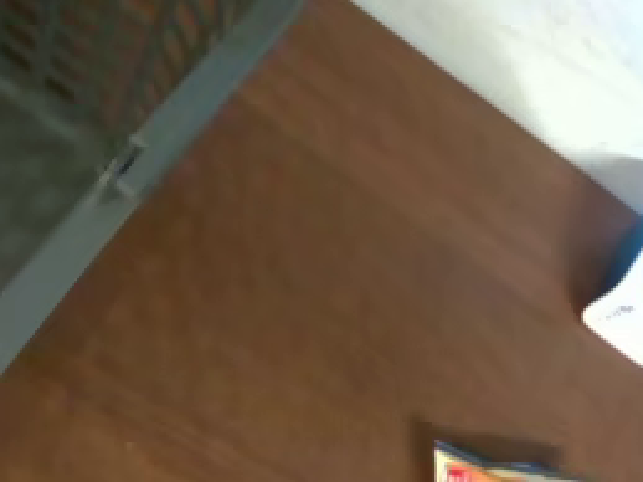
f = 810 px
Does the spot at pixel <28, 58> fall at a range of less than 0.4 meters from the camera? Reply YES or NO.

NO

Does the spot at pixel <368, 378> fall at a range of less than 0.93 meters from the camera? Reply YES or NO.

YES

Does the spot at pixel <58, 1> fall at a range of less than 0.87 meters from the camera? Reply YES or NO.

YES

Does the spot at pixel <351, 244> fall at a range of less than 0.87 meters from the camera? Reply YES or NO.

YES

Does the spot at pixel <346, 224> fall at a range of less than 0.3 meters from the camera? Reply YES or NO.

NO

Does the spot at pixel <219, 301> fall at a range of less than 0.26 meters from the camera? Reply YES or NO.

NO

